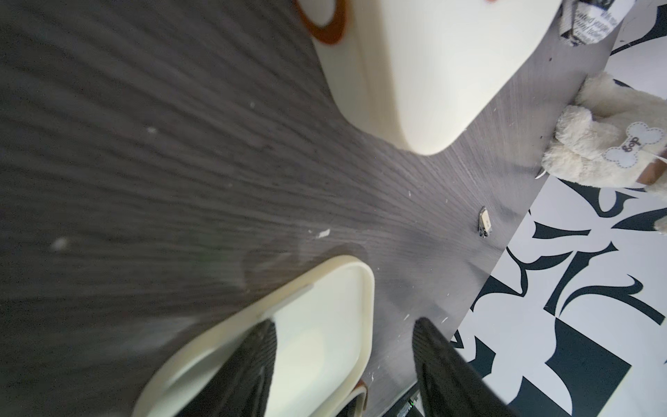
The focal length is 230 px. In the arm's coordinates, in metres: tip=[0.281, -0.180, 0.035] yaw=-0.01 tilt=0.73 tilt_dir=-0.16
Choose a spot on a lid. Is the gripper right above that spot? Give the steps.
Lid: at (317, 307)
Going straight down, the gripper lands at: (313, 303)
Offset right in the image ≈ 0.002 m
Offset up in the image ≈ -0.005 m
Image right, in the arm's axes = (cos(yaw), sin(yaw)) = (cos(-0.01), sin(-0.01)) = (1.000, -0.010)
Image up, in the arm's axes = (-sin(yaw), cos(yaw)) = (0.010, 1.000)
Move = offset right · image right + offset up · image up = 0.002 · (1.000, -0.010) + (-0.005) · (0.010, 1.000) = (0.002, -0.005) m
Goal = tip + move = (0.281, -0.180) + (0.002, -0.005) = (0.283, -0.185) m
Length of the move = √(0.002² + (-0.005)²) = 0.005 m
Lined up (within 0.02 m)? 0.005 < 0.02, so yes
